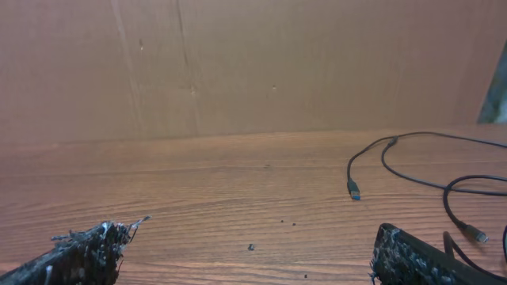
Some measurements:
[INFO] depth to the small plug at 472,230 (centimeters): 31.2
[INFO] the small plug at 472,230 side-to-side offset (centimeters; use signs: + is right): 27.0
